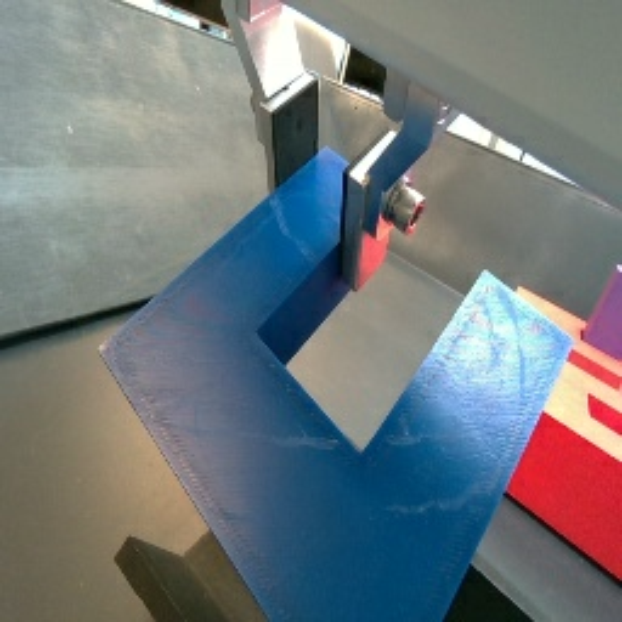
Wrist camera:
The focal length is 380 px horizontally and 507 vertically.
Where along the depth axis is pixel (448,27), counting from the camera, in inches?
3.5
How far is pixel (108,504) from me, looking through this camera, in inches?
6.6
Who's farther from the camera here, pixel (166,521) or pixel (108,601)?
pixel (166,521)
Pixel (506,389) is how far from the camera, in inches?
6.0
